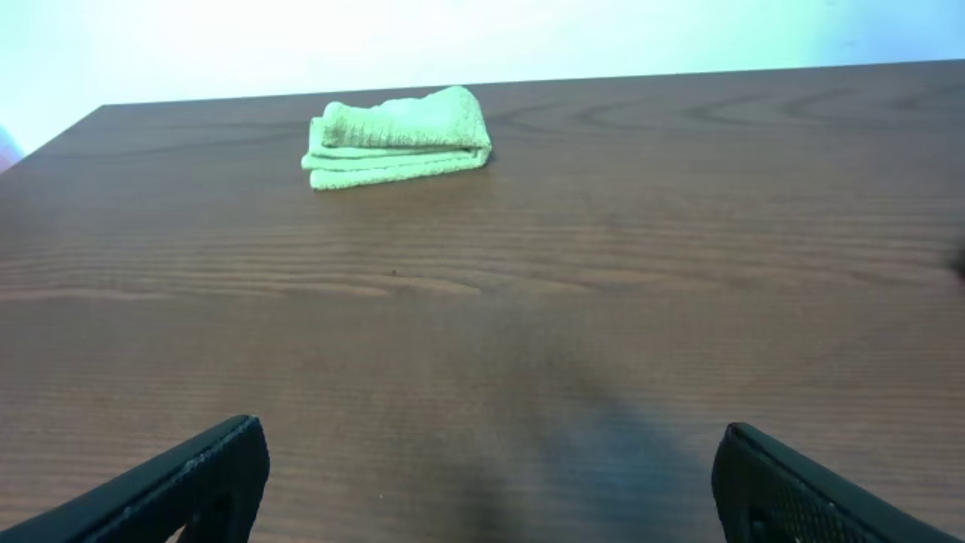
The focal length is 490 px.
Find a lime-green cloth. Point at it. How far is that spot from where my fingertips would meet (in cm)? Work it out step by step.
Where the fingertips would meet: at (481, 445), depth ≈ 9.5 cm
Lime-green cloth: at (410, 138), depth ≈ 41.9 cm
Ahead = object depth - fingertip depth = 41.9 - 9.5 = 32.4 cm
Right of the fingertips ≈ -6.3 cm
Down from the fingertips ≈ -14.8 cm
Total distance = sqrt(ahead^2 + right^2 + down^2) = sqrt(32.4^2 + (-6.3)^2 + (-14.8)^2) = 36.2 cm
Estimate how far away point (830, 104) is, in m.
0.487
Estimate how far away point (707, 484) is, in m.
0.222
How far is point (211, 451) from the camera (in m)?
0.078
